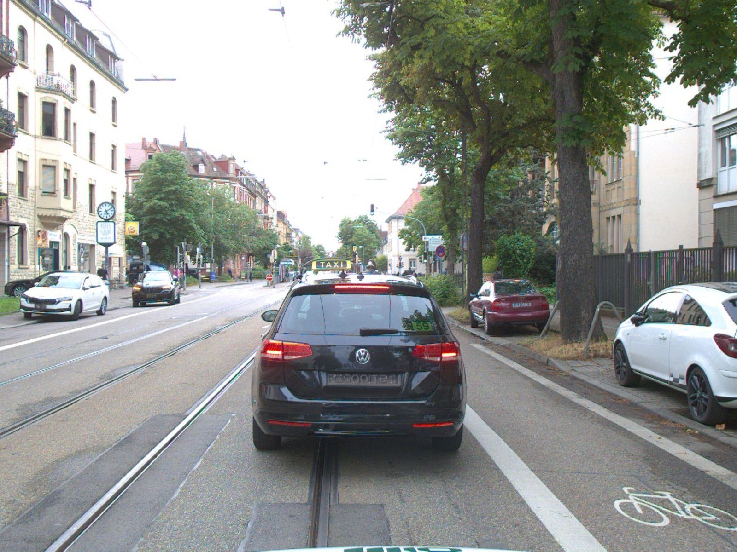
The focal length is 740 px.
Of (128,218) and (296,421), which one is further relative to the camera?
(128,218)

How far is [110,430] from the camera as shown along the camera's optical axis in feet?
23.4

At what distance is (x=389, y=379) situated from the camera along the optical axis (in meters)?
5.54

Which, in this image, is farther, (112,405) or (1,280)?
(1,280)

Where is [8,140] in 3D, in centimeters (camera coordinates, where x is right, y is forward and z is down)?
(-1796, 3697, -645)

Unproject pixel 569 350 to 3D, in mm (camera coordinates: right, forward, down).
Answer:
(3653, 13550, 1298)

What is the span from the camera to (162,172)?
77.3 metres

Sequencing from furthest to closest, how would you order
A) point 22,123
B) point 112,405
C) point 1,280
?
1. point 22,123
2. point 1,280
3. point 112,405

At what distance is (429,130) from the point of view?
3346cm

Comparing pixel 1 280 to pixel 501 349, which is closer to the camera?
pixel 501 349

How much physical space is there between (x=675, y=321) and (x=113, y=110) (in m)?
55.0

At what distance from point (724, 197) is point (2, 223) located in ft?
105

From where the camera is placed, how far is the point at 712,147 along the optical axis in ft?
96.8

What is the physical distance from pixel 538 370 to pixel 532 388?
215 centimetres

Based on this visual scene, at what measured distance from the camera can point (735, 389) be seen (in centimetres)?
779

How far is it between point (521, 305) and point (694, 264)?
4.40 meters

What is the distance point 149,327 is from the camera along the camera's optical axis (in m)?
20.8

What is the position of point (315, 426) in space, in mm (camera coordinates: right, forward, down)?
(-392, 5527, 1066)

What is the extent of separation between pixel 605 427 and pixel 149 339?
38.7 ft

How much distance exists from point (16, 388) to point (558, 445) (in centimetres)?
710

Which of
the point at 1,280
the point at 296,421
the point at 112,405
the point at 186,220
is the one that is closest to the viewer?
the point at 296,421

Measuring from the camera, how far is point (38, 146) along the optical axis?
1648 inches

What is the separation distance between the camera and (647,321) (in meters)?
9.91
